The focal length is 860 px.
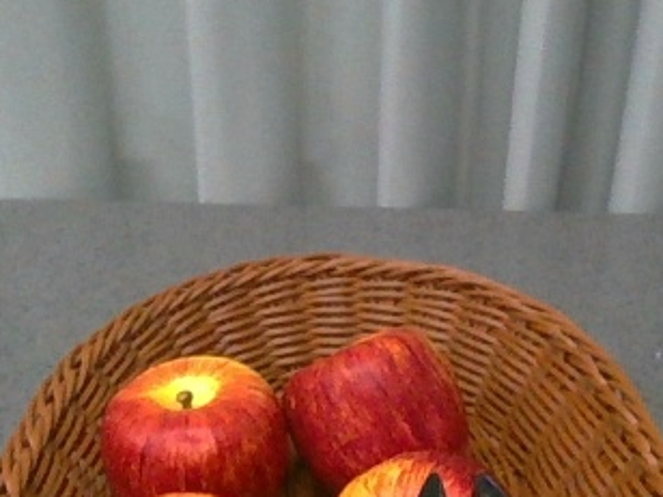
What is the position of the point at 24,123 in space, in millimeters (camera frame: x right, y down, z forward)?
(-231, -93, 663)

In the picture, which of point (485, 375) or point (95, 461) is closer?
point (95, 461)

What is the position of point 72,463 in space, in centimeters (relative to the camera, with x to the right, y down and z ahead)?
(-10.1, 8.4, 33.4)

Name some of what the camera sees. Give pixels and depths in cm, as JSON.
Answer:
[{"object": "apple basket", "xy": [580, 433], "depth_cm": 34.6}]

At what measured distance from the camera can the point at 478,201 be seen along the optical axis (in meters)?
0.695

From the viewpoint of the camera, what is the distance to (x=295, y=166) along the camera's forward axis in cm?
69.4

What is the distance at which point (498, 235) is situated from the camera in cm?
63.3

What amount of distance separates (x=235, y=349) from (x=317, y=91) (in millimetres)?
304

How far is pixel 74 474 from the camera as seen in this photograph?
1.087ft

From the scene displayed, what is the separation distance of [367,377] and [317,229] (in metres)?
0.324

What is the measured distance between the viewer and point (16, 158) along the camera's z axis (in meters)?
0.676

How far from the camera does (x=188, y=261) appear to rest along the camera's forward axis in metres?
0.590

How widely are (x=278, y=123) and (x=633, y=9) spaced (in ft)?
0.896

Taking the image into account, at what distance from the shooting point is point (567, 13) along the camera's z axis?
0.611 m

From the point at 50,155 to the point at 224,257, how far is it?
0.182 m

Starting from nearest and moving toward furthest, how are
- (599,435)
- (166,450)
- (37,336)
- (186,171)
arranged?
(166,450) < (599,435) < (37,336) < (186,171)

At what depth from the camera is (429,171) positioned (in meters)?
0.674

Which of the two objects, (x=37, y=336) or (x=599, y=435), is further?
(x=37, y=336)
